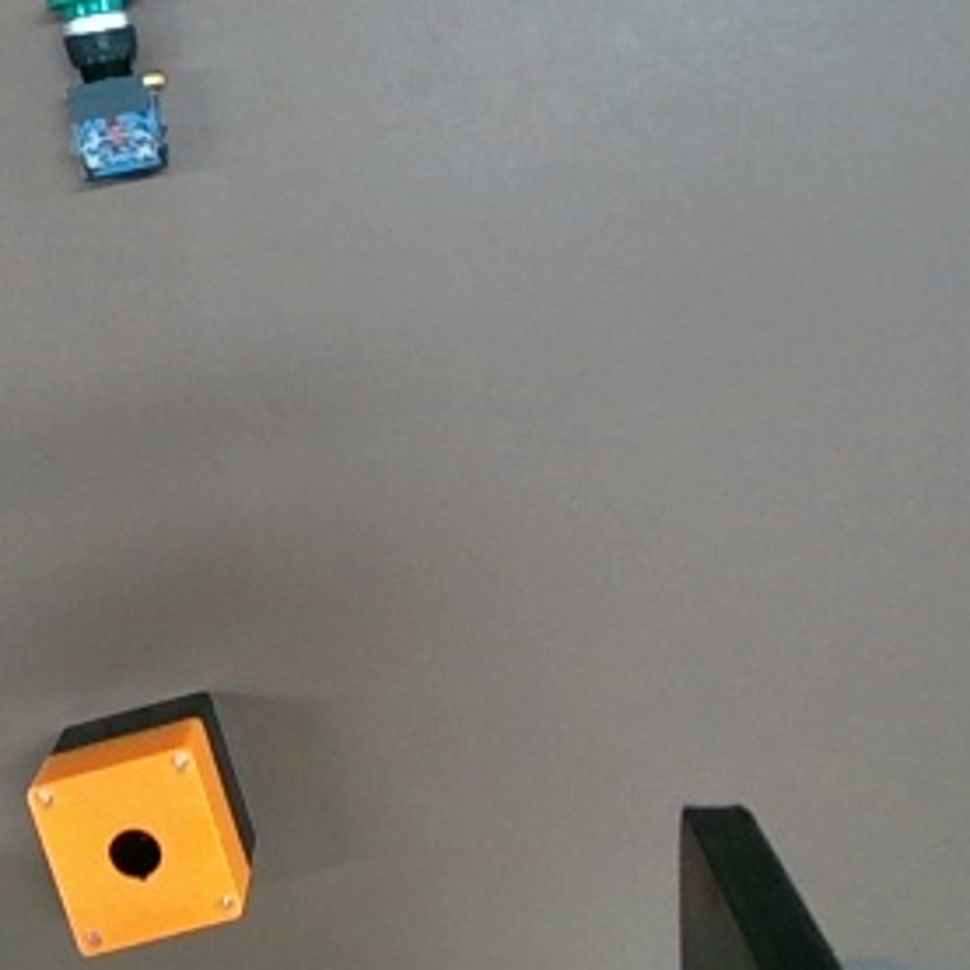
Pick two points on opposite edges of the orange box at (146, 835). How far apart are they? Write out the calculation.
True size: about 9.5 cm
Endpoints: (109, 719), (178, 932)
Size in the image = sqrt((178 - 109)^2 + (932 - 719)^2) = 224 px
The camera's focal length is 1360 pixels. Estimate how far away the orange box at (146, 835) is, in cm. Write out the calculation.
Distance = focal length * true size / size in the image = 1360 * 9.5 / 224 = 57.7 cm
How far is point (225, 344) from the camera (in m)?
0.597
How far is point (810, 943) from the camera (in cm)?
11.9
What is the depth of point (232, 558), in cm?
60.9
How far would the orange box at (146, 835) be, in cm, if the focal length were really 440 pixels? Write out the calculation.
Distance = focal length * true size / size in the image = 440 * 9.5 / 224 = 18.7 cm
